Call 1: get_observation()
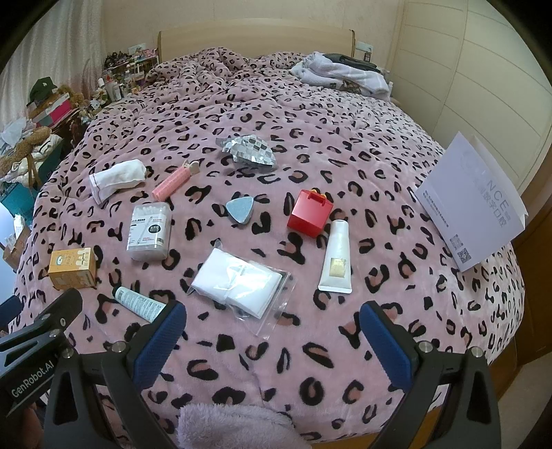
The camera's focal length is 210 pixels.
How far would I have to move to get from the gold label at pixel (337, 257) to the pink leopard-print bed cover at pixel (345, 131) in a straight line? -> 39.6 centimeters.
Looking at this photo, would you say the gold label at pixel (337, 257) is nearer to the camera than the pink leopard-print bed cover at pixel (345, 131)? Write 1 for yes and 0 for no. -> 1
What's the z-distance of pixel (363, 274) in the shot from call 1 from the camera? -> 28.3 centimeters.
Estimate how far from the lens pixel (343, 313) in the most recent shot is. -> 25.1 centimeters.
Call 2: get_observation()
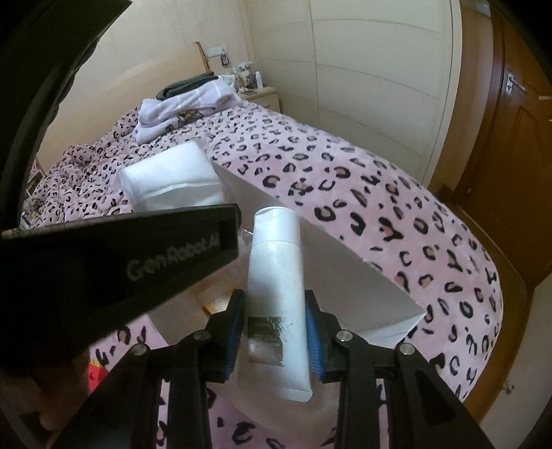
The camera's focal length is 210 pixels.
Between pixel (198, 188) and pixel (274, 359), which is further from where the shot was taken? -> Pixel (198, 188).
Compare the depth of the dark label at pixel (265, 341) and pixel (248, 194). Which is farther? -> Pixel (248, 194).
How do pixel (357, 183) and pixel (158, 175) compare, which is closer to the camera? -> Pixel (158, 175).
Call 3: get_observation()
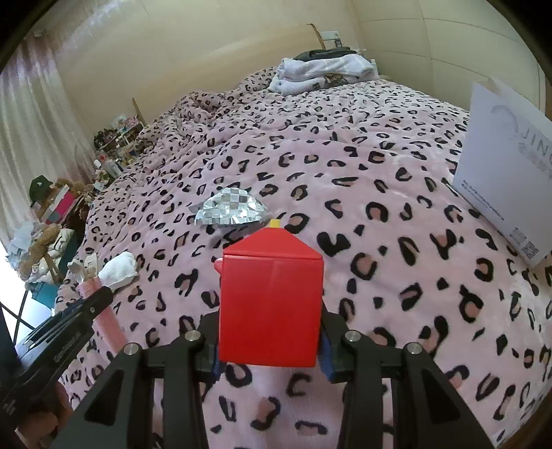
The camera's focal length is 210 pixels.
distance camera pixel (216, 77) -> 126.0 centimeters.
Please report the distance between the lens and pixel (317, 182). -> 31.7 centimeters.
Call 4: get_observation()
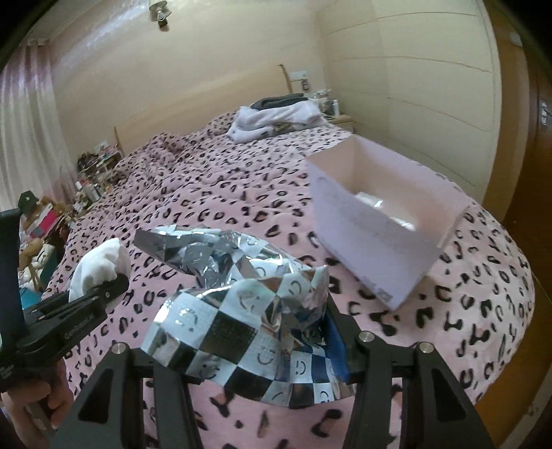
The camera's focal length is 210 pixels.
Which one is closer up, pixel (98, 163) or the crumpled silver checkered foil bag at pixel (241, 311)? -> The crumpled silver checkered foil bag at pixel (241, 311).
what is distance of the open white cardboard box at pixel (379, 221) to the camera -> 19.9 centimeters.
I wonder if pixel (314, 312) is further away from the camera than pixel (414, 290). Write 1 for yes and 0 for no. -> 0
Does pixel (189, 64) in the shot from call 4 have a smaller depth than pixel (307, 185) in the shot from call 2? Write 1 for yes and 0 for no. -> 0
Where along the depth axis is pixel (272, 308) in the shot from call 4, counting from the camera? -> 7.7 centimeters.
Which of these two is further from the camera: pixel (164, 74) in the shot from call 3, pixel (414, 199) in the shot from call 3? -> Pixel (164, 74) in the shot from call 3.
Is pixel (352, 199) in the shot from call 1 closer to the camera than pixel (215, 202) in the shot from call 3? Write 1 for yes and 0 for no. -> 0
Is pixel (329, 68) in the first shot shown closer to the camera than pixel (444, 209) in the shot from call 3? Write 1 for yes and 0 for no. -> 0
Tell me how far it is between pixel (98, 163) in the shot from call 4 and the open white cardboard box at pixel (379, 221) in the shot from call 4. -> 220.5 centimeters.
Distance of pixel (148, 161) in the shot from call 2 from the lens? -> 11.4 centimeters.
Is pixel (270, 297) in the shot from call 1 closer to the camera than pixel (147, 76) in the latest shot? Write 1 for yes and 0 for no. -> 1
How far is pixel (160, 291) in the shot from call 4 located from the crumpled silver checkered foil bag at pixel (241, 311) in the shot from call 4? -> 38.2 centimeters.
